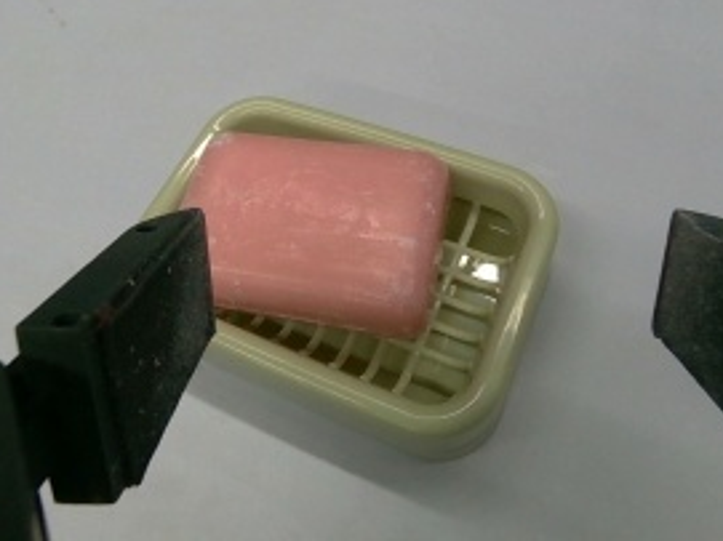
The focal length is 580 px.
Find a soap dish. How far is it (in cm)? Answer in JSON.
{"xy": [417, 390], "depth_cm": 15.7}
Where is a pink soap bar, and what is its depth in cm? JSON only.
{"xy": [326, 209], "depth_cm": 16.2}
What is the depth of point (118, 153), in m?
0.24
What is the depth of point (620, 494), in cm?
16.1
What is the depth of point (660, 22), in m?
0.24
